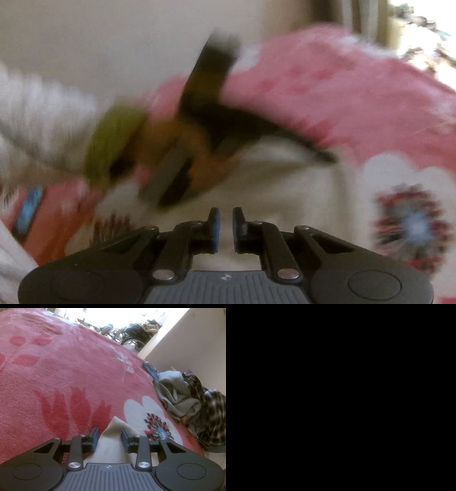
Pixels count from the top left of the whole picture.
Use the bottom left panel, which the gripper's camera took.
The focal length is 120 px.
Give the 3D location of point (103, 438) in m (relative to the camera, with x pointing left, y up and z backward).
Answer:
(0.012, -0.048, -0.137)

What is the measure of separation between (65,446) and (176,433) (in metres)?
0.332

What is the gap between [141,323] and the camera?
1.596 meters

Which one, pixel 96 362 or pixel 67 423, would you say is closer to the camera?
pixel 67 423

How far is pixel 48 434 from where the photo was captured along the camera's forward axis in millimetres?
111

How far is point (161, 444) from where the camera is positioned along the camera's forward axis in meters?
0.078

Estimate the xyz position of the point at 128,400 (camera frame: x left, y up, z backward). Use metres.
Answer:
(-0.035, -0.002, -0.263)

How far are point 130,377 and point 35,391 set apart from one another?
0.900 ft

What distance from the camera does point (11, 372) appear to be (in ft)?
0.397

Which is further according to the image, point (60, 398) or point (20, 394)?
point (60, 398)

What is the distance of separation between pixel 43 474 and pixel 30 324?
1.239ft

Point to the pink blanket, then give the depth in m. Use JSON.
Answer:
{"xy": [46, 379], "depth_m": 0.160}

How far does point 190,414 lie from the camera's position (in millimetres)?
387

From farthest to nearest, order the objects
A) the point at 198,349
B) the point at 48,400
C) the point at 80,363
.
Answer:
the point at 198,349
the point at 80,363
the point at 48,400

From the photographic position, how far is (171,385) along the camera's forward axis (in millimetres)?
460

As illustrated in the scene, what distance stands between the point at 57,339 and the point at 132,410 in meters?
0.267

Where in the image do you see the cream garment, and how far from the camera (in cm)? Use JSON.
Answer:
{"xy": [109, 441], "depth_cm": 13.7}

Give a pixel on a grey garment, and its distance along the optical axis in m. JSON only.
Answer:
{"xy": [176, 396], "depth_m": 0.419}

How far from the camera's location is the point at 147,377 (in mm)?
455

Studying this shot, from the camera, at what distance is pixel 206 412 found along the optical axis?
39.3cm
